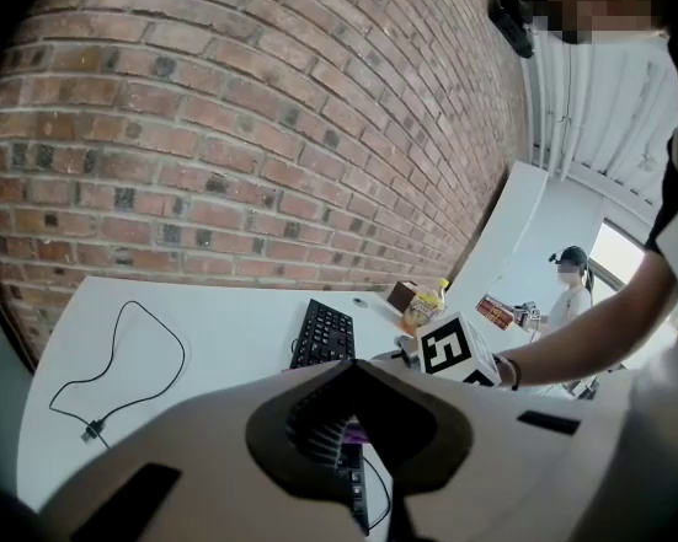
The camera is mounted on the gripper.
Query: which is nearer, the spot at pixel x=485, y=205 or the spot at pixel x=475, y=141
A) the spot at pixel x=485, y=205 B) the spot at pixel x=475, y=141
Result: B) the spot at pixel x=475, y=141
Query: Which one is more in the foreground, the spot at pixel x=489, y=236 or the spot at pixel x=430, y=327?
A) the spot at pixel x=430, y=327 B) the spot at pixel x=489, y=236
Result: A) the spot at pixel x=430, y=327
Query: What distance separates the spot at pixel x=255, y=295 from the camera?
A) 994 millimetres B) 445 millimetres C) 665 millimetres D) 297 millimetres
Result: B) 445 millimetres
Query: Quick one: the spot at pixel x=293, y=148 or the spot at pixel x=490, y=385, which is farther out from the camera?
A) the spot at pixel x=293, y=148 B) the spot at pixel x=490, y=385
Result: A) the spot at pixel x=293, y=148
